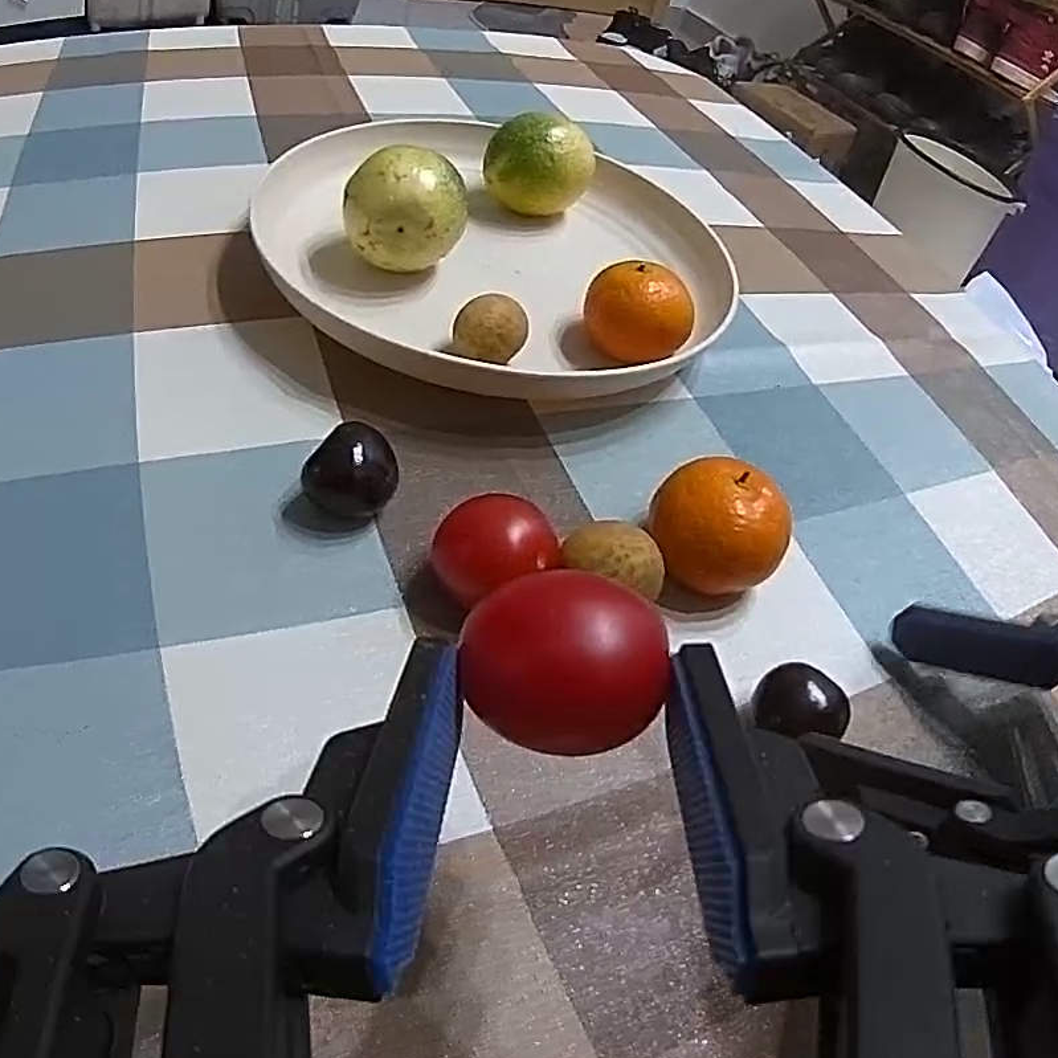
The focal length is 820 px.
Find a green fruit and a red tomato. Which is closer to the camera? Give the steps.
Green fruit: at (536, 164), depth ≈ 33.9 cm
Red tomato: at (567, 666), depth ≈ 11.2 cm
Depths: 11.2 < 33.9
Closer to the camera: red tomato
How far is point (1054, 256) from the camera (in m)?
1.263
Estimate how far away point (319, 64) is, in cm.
47.6
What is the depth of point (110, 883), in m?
0.069
